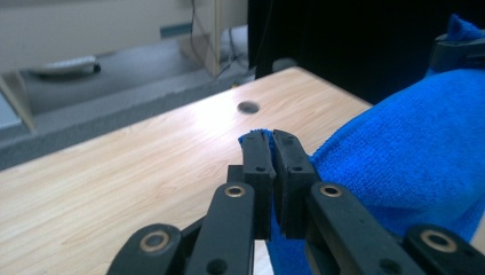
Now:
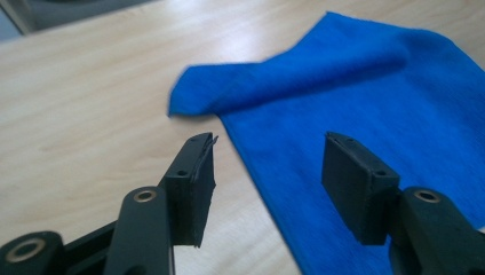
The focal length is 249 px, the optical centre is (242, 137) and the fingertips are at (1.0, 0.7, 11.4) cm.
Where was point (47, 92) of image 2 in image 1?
[64, 199]
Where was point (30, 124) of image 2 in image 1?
[53, 225]
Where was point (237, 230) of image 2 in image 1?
out of view
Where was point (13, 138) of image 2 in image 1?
[42, 236]
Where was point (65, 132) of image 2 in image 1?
[78, 229]
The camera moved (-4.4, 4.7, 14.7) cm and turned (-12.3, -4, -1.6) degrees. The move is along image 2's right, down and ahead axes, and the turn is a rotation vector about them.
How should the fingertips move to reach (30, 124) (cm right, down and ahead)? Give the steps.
Match in image 1: (53, 225)
Lens distortion: small
With the camera's turn undone = (53, 225) rotated by (12.3, 4, 1.6) degrees = (85, 161)
Parallax in x = 85 - 30 = 55 px
Pixels from centre = 85 - 242 = -157 px
Depth = (focal length × move right - pixels from centre × move ahead) / parallax = (249 × (-4.4) - (-157) × 14.7) / 55 = (-1095.6 - (-2307.9)) / 55 = 1212.3 / 55 = 22.0 cm
Right of the camera ≈ -19.0 cm
Down from the camera ≈ -1.2 cm
Offset = (right, down, depth) - fingertips = (-19.0, -1.2, 22.0) - (1.0, 0.7, 11.4) = (-20.0, -1.9, 10.6) cm
Between the fingers? no
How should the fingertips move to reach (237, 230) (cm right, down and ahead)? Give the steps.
Match in image 1: out of view, so can't triangulate
Depth ≈ 16.9 cm
Right of the camera = (x - centre x) × depth / focal length = (237 - 242) × 16.9 / 249 = -0.3 cm
Down from the camera = (y - centre y) × depth / focal length = (230 - 137) × 16.9 / 249 = 6.3 cm
Offset = (right, down, depth) - fingertips = (-0.3, 6.3, 16.9) - (1.0, 0.7, 11.4) = (-1.3, 5.6, 5.5) cm
Between the fingers? no
